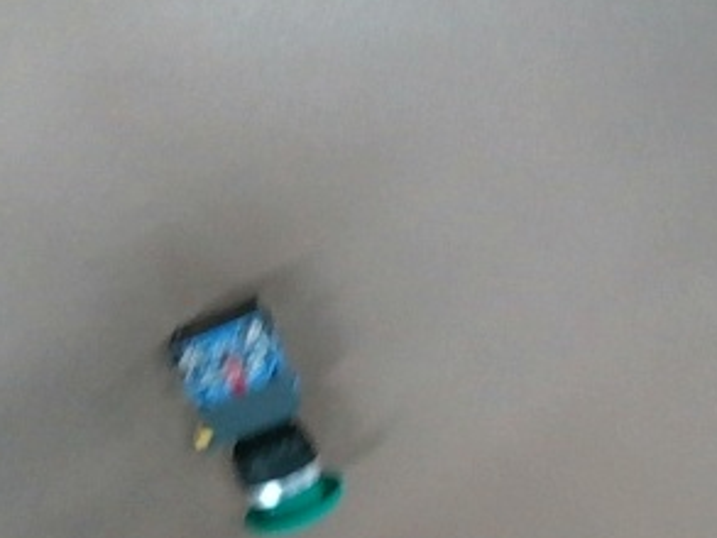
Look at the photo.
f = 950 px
1. Tell me the distance between the surface at (610, 363) and the surface at (138, 255).
[a] 15 inches
[b] 7 inches
[b] 7 inches
2. the camera and the surface at (138, 255) less than 30 inches apart?
[a] No
[b] Yes
[b] Yes
3. Estimate the camera's range to the surface at (258, 182).
[a] 7 inches
[b] 13 inches
[c] 23 inches
[b] 13 inches
4. Tell me how far into the scene the surface at (304, 333) sits, measured from the camera.
[a] 14 inches
[b] 22 inches
[c] 37 inches
[d] 60 inches
[a] 14 inches
5. How far would I have to move to get from the surface at (270, 209) to the surface at (189, 316) in a straight line? Report lengths in inches. Round it.
2 inches
6. Where along the depth axis is the surface at (610, 363), counting from the camera?
[a] 5 inches
[b] 8 inches
[c] 3 inches
[d] 14 inches
[d] 14 inches
7. What is the depth value of the surface at (441, 118)?
[a] 23 inches
[b] 7 inches
[c] 13 inches
[c] 13 inches
8. I'd like the distance from the camera to the surface at (189, 316).
[a] 7 inches
[b] 13 inches
[c] 50 inches
[d] 26 inches
[b] 13 inches
